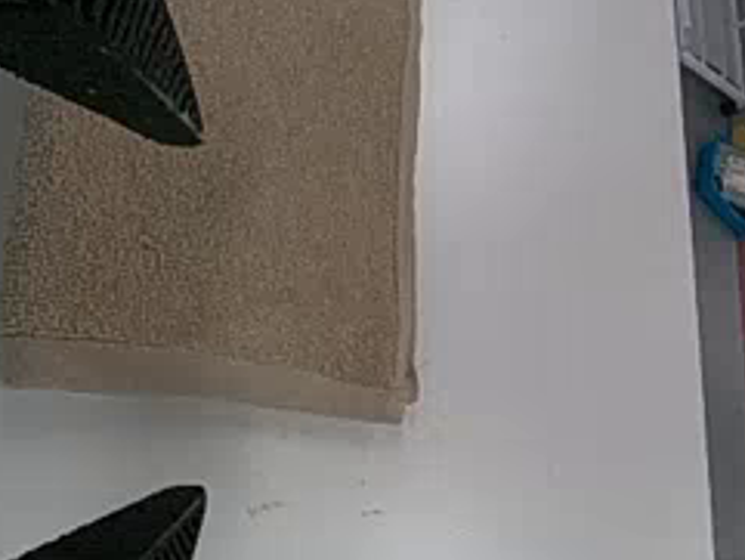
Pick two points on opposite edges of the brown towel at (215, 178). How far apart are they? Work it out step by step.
Real size ≈ 16.1 cm
Edges: (21, 176), (411, 182)
Size in the image = sqrt((411 - 21)^2 + (182 - 176)^2) = 390 px
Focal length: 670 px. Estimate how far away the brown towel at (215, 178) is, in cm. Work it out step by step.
Depth = focal length * real size / size in the image = 670 * 16.1 / 390 = 27.7 cm
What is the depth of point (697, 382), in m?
0.476
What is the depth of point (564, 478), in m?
0.375
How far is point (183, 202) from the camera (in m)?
0.260
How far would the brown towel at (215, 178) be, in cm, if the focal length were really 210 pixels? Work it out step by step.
Depth = focal length * real size / size in the image = 210 * 16.1 / 390 = 8.7 cm
